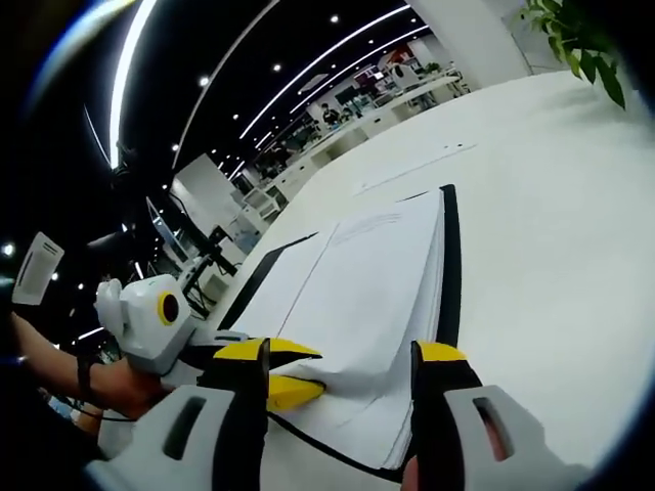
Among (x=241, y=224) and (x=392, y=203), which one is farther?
(x=241, y=224)

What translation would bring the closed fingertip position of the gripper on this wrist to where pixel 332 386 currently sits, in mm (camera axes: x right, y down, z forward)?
(-7, 46, 22)

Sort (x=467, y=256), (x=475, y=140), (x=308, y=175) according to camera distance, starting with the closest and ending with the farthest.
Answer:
(x=467, y=256)
(x=475, y=140)
(x=308, y=175)

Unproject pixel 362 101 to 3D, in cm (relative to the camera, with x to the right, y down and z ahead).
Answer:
(66.0, -366.8, 439.5)

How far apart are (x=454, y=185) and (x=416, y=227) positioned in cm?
9.7

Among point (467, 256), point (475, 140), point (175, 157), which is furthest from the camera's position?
point (175, 157)

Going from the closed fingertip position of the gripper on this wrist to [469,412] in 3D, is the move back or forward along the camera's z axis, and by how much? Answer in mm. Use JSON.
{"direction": "back", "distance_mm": 82}

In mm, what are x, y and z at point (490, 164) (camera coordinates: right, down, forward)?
(218, -122, 230)

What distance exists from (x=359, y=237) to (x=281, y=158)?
5.140 meters

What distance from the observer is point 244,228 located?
392.1 centimetres

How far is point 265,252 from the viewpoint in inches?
23.81

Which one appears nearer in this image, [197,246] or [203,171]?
[197,246]

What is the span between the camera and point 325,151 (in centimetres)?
286.6

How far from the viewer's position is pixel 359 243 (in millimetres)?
284

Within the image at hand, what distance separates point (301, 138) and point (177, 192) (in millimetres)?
3273

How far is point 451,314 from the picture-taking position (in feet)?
0.464

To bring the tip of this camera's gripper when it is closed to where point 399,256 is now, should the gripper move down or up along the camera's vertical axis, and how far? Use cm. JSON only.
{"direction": "up", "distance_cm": 5.6}

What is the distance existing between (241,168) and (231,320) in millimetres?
5561

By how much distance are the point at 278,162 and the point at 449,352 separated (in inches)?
210.75

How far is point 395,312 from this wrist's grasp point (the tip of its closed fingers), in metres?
0.061

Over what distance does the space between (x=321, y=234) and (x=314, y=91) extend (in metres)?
6.112

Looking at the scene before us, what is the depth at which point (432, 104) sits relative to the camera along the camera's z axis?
336.0cm

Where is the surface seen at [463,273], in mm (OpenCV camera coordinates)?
(108, 20, 161)

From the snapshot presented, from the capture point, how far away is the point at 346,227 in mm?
346

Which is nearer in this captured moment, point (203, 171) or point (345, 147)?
point (345, 147)

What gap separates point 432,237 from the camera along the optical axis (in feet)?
0.661

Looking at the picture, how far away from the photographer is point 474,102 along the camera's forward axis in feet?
1.526
